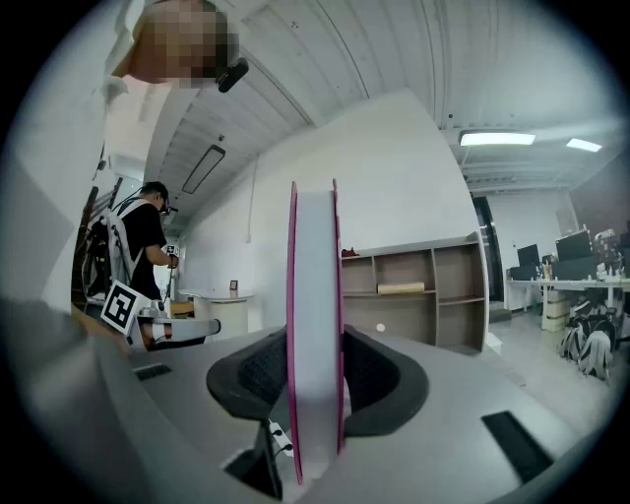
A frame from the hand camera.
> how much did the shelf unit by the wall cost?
can't tell from the photo
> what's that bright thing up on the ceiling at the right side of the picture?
it's a long rectangular ceiling light that's switched on.
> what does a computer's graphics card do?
it handles the work of drawing images and video for the screen.
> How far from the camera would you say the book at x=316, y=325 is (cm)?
About 9 centimetres from the camera.
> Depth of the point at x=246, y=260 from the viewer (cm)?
Roughly 155 centimetres from the viewpoint.
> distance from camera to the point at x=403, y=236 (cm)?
Roughly 83 centimetres from the viewpoint.
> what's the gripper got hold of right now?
it's holding a book with a magenta cover, upright between its dark fingers.
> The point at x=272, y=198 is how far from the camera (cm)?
It's about 148 centimetres away.
